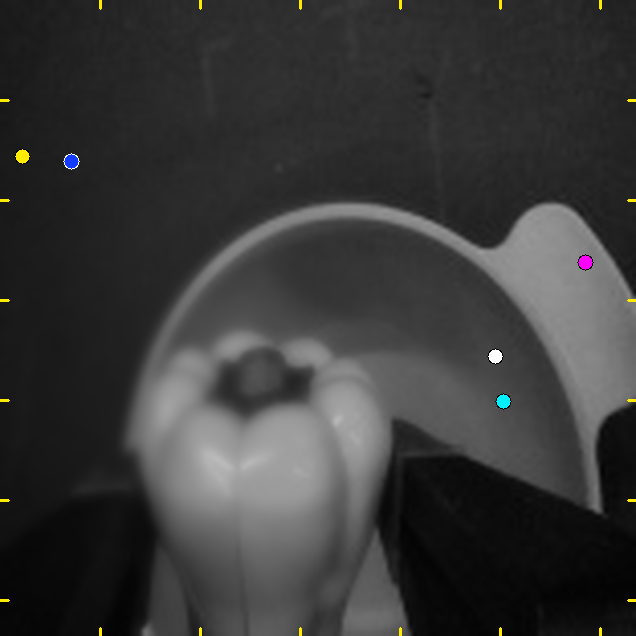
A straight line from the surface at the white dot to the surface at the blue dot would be 6 inches long.
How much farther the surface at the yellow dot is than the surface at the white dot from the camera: 2 inches.
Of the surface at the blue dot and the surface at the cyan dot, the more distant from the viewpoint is the surface at the blue dot.
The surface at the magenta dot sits 6 inches from the camera.
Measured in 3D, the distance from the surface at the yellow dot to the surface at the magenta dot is 7 inches.
